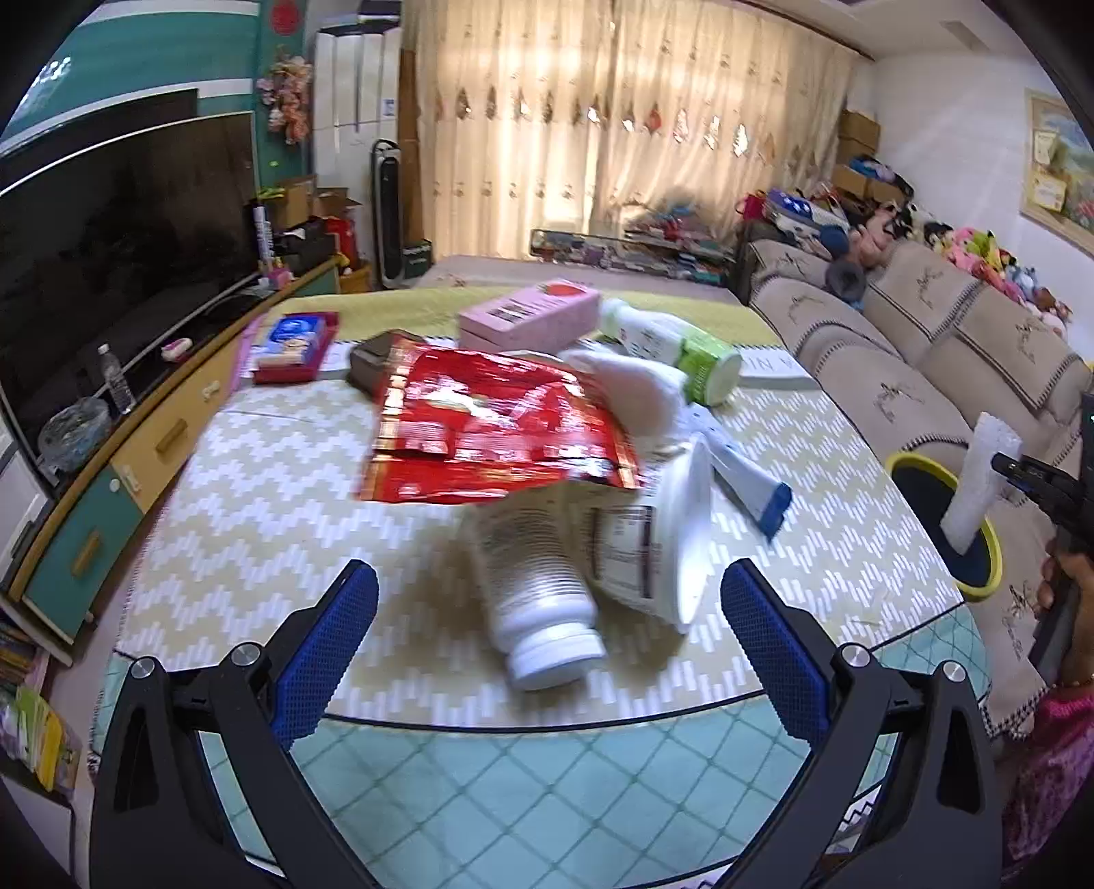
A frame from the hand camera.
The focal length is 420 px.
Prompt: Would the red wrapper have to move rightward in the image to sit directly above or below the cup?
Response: yes

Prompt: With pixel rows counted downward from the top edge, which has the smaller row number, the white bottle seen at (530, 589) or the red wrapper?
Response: the red wrapper

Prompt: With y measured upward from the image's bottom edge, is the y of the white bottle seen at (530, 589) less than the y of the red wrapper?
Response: yes

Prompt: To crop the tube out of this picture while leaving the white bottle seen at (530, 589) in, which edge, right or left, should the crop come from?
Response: right

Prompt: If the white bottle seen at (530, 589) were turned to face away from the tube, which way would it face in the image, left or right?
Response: left

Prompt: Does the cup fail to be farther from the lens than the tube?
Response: yes

